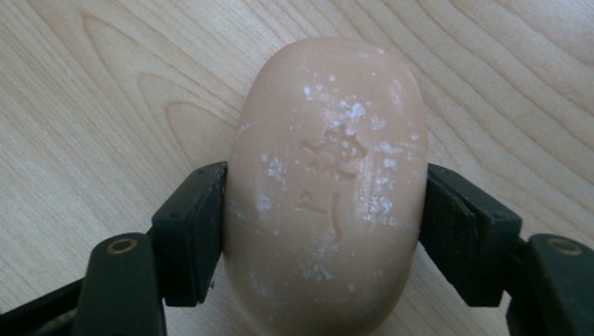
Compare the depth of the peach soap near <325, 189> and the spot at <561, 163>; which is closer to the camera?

the peach soap near <325, 189>

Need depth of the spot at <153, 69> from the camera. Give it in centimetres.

11.0 centimetres

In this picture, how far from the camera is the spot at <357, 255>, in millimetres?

69 millimetres

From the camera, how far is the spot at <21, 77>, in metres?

0.110 metres

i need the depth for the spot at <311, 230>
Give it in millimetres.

69 millimetres

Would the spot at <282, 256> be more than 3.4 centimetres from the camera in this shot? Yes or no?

yes

